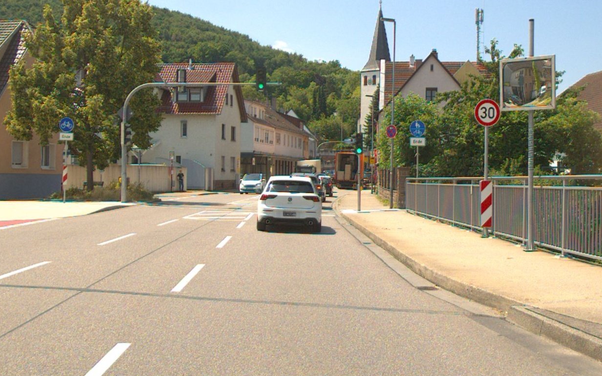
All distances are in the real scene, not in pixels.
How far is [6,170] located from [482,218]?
3219 centimetres

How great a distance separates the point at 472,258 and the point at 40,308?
7.06m

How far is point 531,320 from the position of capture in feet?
25.7

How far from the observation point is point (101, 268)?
12.1m

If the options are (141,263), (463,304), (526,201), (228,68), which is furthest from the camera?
(228,68)

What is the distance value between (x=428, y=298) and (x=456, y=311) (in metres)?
0.85

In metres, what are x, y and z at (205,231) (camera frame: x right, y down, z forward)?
(-2.42, 1.05, 20.11)

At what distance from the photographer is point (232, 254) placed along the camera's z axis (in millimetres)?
14625

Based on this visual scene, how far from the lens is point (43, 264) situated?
12724mm

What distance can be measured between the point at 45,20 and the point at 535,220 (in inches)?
1245

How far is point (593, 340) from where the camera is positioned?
6.72 metres

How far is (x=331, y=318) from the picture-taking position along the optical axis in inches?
322

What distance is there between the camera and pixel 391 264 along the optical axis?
44.5 feet

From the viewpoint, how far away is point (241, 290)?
33.4 ft

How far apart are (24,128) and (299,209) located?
23.8 meters

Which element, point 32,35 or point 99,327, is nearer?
point 99,327

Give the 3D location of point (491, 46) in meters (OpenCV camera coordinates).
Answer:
(8.68, -6.16, 35.53)

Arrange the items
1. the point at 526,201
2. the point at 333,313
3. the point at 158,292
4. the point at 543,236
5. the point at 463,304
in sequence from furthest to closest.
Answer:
the point at 526,201
the point at 543,236
the point at 158,292
the point at 463,304
the point at 333,313

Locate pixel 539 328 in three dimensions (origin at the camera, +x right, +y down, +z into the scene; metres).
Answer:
(2.33, 1.31, 7.64)

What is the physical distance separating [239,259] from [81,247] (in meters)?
3.63

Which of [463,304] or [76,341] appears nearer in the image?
[76,341]

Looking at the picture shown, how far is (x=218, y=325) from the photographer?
786 centimetres

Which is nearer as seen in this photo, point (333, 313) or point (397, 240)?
point (333, 313)
